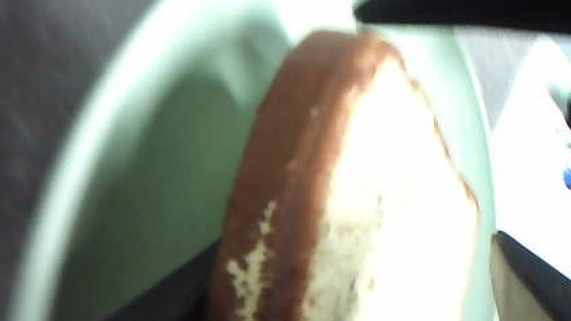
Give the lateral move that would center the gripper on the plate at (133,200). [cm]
Left by 4.7 centimeters
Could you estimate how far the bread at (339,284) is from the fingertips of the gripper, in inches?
1.1 inches
